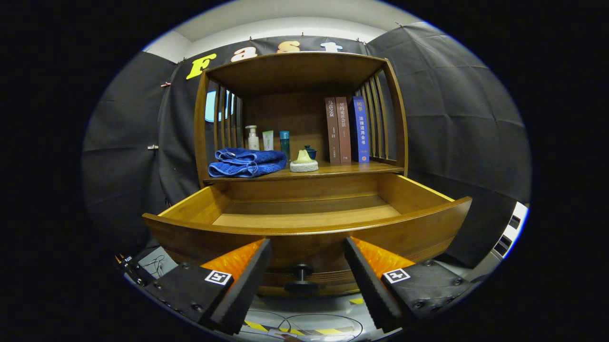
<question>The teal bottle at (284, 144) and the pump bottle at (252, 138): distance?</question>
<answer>13.1 cm</answer>
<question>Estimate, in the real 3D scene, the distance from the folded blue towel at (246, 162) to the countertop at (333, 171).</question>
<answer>21.5 cm</answer>
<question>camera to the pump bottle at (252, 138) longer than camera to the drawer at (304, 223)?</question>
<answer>yes</answer>
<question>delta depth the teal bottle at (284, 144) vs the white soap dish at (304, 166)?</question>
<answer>20.1 cm</answer>
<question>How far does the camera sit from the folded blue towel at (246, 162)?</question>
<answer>36.9 cm</answer>
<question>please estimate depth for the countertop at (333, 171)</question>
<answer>36.7 cm</answer>
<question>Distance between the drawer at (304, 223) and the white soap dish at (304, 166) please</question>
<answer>15.8 cm</answer>
